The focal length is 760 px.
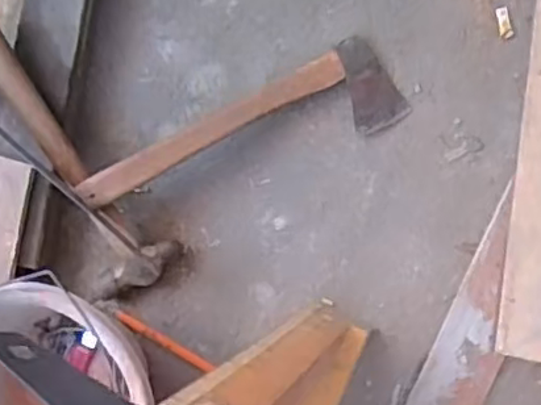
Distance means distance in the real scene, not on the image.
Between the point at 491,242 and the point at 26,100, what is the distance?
1.630 feet

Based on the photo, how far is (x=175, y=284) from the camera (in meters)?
0.848

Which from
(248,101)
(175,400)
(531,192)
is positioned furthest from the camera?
(248,101)

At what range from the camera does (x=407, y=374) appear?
81.1cm

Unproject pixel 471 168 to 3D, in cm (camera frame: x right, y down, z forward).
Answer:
(21.0, -3.5, 79.0)

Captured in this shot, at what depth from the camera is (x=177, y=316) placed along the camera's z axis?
2.811ft

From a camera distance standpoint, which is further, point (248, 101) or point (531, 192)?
point (248, 101)

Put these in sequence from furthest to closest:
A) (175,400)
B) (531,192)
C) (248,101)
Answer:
(248,101), (531,192), (175,400)

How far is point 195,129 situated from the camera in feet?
2.630

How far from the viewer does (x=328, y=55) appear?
791mm

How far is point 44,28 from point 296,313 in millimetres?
398

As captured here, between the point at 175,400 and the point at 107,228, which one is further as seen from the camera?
the point at 107,228

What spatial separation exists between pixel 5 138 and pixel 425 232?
1.463 ft

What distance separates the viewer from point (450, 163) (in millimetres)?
794

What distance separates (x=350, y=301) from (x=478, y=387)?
0.159m

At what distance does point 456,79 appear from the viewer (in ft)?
2.575

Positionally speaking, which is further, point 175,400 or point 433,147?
point 433,147

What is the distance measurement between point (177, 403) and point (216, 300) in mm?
401

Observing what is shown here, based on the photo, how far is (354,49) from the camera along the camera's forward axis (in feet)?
2.571

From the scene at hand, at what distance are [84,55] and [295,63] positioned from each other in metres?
0.228

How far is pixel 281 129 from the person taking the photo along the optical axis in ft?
2.670

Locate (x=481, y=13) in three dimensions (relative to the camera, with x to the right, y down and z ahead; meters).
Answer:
(0.216, -0.194, 0.776)

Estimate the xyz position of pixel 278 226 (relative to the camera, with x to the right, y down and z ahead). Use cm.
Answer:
(0.9, 2.6, 82.2)
